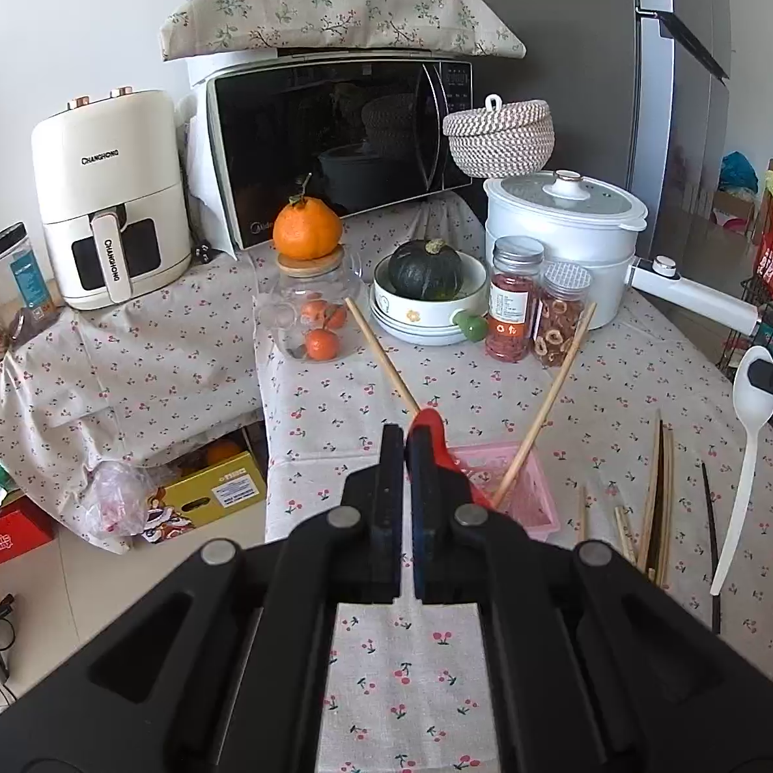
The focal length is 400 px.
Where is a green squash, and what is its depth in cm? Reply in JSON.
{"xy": [427, 292], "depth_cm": 49.3}
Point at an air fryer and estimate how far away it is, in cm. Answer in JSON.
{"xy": [111, 200], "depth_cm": 39.5}
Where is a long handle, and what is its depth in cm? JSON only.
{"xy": [694, 298], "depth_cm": 43.1}
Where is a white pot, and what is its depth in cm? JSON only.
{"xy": [564, 233], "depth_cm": 43.4}
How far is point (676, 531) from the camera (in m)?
0.279
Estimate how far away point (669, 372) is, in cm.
45.5
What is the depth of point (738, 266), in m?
1.437
